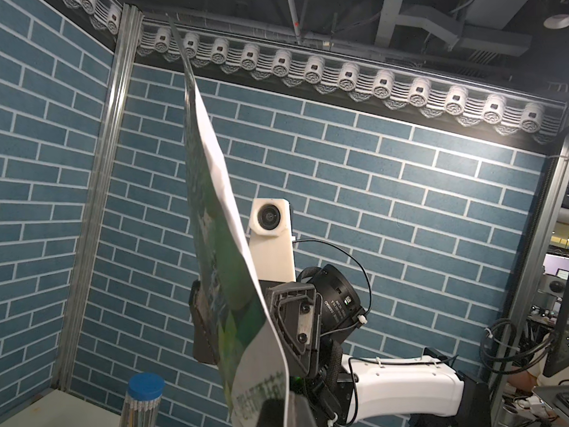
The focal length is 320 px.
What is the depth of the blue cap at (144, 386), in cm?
58.5
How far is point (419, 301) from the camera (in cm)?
73.2
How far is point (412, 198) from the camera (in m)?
0.723
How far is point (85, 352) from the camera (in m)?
0.880
